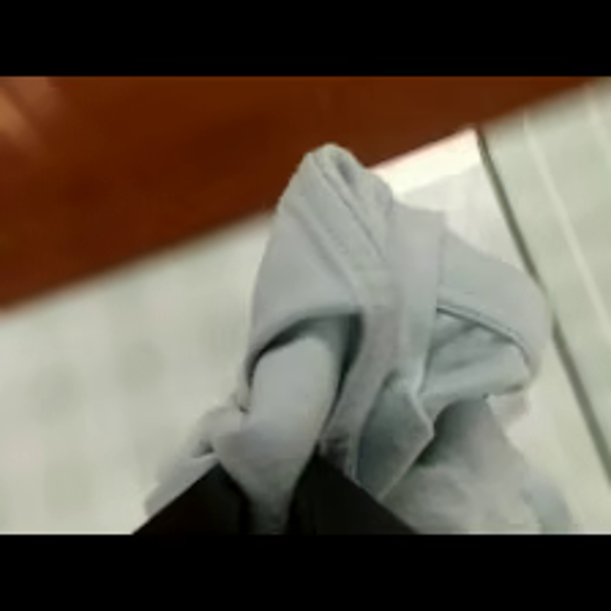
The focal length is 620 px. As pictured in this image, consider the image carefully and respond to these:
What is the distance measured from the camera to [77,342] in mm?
526

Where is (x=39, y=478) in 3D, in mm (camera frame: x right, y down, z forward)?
(-181, 112, 502)

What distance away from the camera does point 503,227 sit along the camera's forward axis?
19.06 inches

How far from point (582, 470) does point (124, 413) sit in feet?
1.114

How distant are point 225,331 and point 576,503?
0.280 m

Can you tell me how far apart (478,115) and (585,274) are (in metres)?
0.158

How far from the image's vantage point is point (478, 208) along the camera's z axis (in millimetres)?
492

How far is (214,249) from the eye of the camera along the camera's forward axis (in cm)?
52.8

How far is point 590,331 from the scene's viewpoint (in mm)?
451

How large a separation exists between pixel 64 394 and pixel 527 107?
445 millimetres

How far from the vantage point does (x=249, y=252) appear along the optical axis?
0.521m

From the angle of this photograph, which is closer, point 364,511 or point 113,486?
point 364,511

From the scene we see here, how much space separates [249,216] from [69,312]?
175 millimetres

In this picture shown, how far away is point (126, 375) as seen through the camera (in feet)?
1.673

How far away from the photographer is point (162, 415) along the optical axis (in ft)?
1.629

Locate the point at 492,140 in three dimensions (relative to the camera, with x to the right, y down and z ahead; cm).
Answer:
(18.4, -16.2, 50.8)

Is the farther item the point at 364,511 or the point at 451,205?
the point at 451,205

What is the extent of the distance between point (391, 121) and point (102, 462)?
14.57 inches

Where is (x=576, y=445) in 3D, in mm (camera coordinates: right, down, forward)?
(216, 74, 435)

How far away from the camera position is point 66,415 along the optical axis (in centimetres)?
51.0
